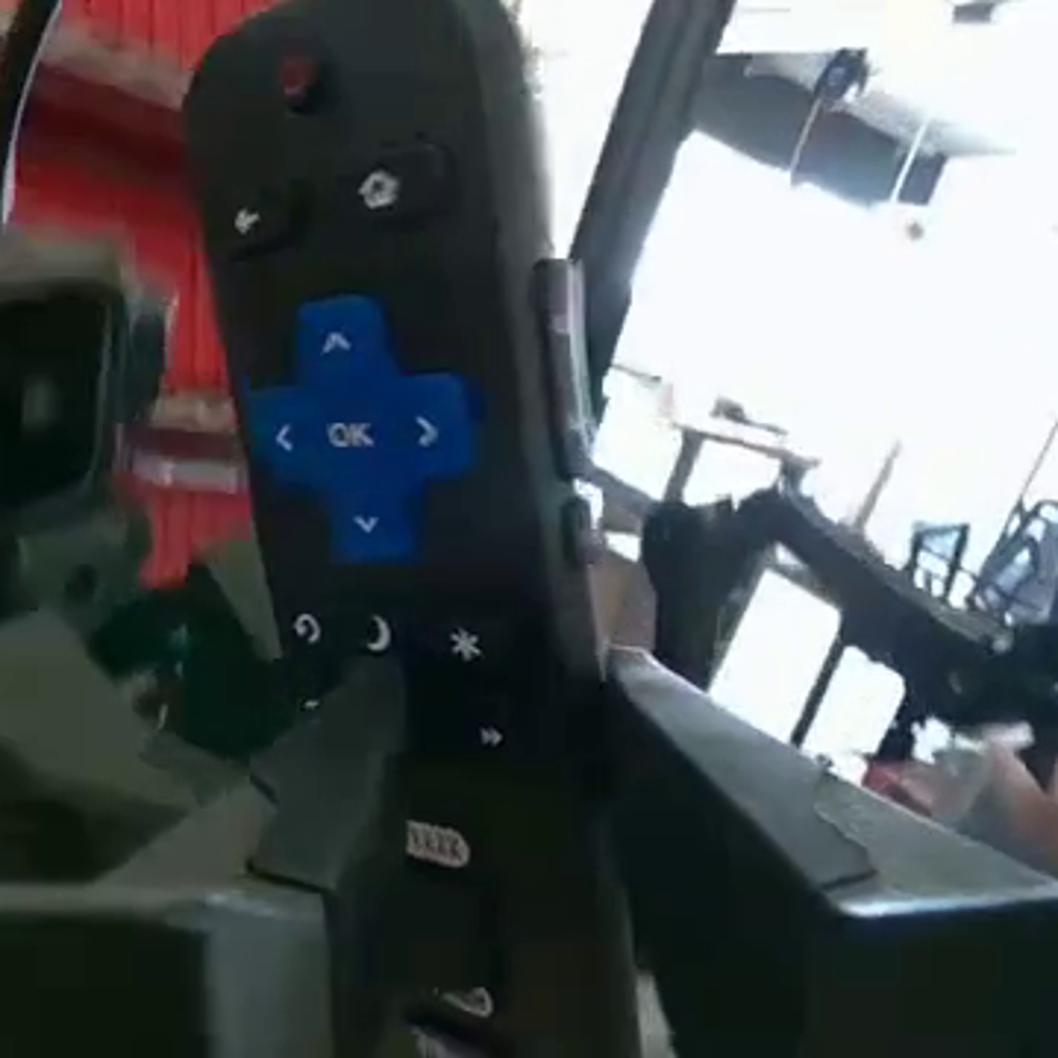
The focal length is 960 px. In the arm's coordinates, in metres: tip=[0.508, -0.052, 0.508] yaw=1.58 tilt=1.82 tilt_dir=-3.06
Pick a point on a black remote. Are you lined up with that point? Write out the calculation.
Black remote: pixel (392, 283)
Going straight down, the gripper lands at: (444, 937)
Error right in the image ≈ -0.023 m
Error up in the image ≈ -0.014 m (measured in the arm's xy plane; from this camera angle, the point appears above the landing spot)
Image right, in the arm's axes = (cos(yaw), sin(yaw)) = (cos(1.58), sin(1.58)) = (-0.009, 1.000)
Image up, in the arm's axes = (-sin(yaw), cos(yaw)) = (-1.000, -0.009)
Move = error right × image right + error up × image up = -0.023 × (-0.009, 1.000) + (-0.014) × (-1.000, -0.009) = (0.014, -0.023) m
Goal = tip + move = (0.508, -0.052) + (0.014, -0.023) = (0.522, -0.075) m
Distance to move = √(0.014² + (-0.023)²) = 0.027 m
Lined up (within 0.02 m)? 0.027 ≥ 0.02, so no
